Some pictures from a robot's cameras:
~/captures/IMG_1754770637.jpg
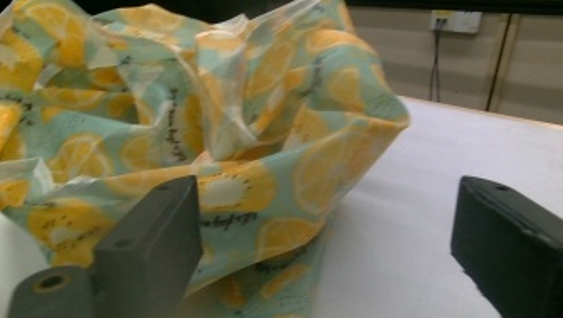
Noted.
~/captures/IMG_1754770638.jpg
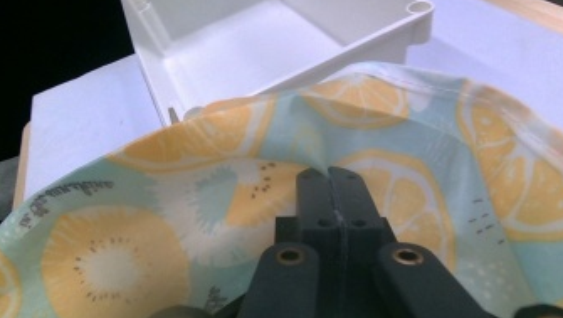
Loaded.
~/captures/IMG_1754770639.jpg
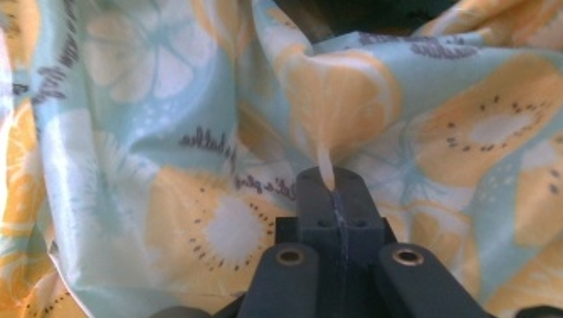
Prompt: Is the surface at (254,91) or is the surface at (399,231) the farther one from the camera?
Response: the surface at (254,91)

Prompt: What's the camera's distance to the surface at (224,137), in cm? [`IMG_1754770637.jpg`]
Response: 21.0cm

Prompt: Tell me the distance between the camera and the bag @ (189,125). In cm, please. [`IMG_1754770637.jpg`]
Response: 23.9cm

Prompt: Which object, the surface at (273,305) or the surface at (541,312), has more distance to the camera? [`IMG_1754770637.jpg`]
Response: the surface at (273,305)

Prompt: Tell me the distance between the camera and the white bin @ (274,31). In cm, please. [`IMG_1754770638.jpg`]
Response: 44.2cm

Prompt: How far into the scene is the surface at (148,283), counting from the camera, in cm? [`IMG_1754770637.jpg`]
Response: 6.8cm

